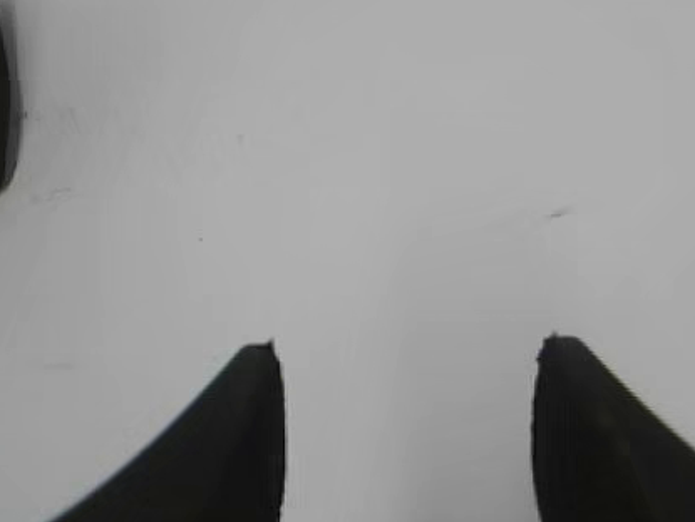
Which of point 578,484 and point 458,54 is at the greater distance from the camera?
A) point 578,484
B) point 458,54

B

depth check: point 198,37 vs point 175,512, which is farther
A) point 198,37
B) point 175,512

A

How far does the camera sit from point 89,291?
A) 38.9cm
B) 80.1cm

A

